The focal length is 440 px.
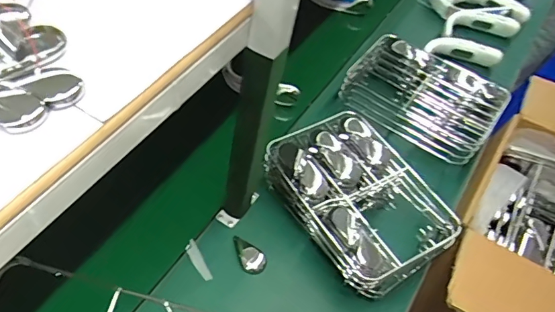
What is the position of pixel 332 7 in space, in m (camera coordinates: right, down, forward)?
(0.171, -0.481, 1.527)

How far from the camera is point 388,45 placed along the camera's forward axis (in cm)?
122.9

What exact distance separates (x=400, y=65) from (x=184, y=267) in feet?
2.54

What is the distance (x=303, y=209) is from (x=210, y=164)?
207mm

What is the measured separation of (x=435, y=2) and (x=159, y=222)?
1247 mm

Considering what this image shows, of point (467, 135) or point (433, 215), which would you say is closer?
point (433, 215)

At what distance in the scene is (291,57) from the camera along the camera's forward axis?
173.9cm

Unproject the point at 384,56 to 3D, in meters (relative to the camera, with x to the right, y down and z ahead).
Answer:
(0.269, -0.256, 1.221)

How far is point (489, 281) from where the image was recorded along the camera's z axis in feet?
3.10

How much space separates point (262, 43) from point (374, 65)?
28.15 inches

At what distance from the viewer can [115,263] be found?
76.7 centimetres

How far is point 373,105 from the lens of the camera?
1.10 metres

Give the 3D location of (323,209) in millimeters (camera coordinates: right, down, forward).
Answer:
(83, 100, 830)

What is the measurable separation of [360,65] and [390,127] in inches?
8.53

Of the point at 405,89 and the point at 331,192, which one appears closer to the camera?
the point at 331,192

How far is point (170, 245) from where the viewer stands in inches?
31.67

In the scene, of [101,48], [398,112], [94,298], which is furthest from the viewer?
[398,112]

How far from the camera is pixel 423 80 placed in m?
1.20

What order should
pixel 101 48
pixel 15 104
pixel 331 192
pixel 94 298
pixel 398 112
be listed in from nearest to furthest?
1. pixel 15 104
2. pixel 101 48
3. pixel 94 298
4. pixel 331 192
5. pixel 398 112

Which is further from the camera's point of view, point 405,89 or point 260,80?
point 405,89

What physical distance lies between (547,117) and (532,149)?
0.276 ft

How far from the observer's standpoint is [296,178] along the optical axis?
2.814 ft

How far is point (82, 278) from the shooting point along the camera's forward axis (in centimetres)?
74.1
